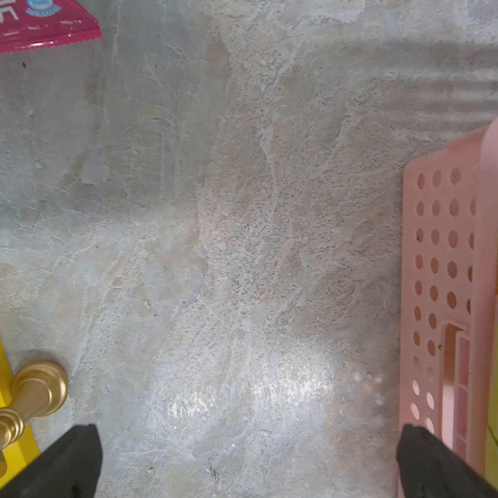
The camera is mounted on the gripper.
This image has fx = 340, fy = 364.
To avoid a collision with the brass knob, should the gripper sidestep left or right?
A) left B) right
B) right
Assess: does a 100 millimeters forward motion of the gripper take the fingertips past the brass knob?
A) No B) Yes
B) Yes
